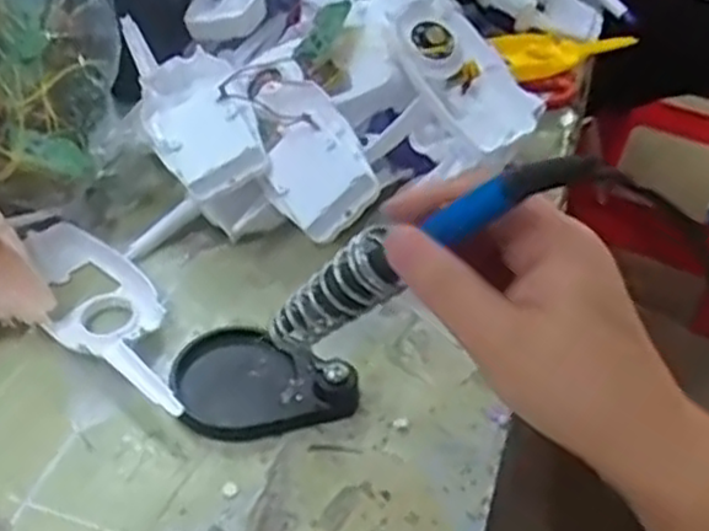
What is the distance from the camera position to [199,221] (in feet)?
1.71

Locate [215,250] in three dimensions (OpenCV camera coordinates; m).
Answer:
(-0.085, -0.009, 0.503)

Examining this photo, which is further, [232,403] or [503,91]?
[503,91]

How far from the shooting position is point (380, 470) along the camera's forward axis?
1.295 feet

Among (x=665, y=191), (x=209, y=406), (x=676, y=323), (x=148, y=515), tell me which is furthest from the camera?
(x=665, y=191)

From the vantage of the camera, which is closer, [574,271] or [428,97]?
[574,271]

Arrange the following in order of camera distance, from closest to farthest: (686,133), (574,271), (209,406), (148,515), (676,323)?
(574,271), (148,515), (209,406), (676,323), (686,133)

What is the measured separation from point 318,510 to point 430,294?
0.14 metres

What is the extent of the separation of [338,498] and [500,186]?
0.18 m

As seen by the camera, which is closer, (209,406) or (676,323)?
(209,406)

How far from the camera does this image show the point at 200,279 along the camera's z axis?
491 mm

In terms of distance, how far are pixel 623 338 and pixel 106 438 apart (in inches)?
9.81

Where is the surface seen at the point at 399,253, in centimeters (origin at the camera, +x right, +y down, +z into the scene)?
(1.6, -0.4, 30.2)

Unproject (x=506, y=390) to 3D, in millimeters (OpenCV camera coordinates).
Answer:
(53, 44, 294)

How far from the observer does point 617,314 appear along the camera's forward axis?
0.29 metres

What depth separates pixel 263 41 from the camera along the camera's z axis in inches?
24.07

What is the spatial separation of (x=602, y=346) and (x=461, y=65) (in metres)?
0.29

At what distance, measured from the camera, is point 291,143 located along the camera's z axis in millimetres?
474

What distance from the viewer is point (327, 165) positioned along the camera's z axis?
1.515 ft

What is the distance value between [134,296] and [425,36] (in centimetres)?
23.9

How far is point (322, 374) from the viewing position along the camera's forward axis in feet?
1.35

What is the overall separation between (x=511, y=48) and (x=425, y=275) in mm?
412

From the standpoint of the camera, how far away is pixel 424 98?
0.51m
